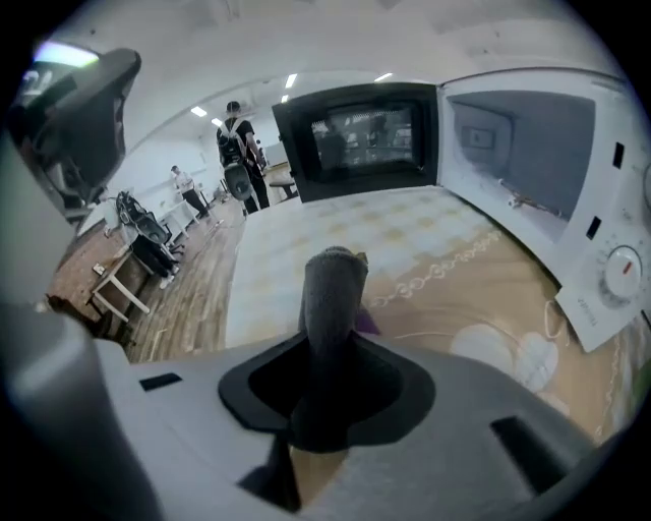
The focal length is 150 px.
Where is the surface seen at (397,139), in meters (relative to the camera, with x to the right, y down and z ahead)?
(0.153, -0.254, 0.270)

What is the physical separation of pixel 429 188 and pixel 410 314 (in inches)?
13.44

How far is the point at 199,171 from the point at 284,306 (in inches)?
258.20

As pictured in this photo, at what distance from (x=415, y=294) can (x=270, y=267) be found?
0.653 ft

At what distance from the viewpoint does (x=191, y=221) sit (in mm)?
3380

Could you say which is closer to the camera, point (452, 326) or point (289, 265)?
point (452, 326)

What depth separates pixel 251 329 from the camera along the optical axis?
151 mm

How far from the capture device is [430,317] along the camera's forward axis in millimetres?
121

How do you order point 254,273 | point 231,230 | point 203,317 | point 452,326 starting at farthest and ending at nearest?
point 231,230 > point 203,317 > point 254,273 > point 452,326

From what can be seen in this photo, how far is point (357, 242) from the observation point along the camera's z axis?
0.23 m

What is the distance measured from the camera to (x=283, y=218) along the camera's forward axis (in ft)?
1.14

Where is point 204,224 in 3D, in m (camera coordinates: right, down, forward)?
(-2.968, -0.767, 3.089)

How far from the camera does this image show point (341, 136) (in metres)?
0.28

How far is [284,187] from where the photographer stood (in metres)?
1.13

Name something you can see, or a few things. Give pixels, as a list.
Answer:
- cloth (332, 291)

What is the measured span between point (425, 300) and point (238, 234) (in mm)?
2527

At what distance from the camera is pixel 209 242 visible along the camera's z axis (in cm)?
224.1

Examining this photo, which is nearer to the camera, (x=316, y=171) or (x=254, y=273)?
(x=254, y=273)
